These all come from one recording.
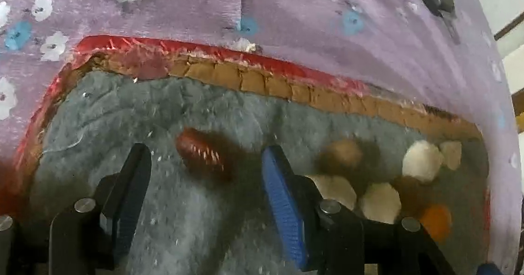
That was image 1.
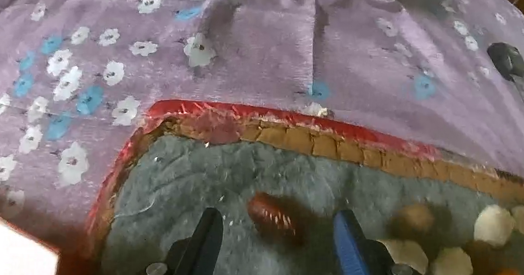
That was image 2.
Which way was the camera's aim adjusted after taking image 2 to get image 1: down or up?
down

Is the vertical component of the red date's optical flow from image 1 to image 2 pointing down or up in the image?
down

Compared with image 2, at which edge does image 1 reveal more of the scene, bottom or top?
bottom

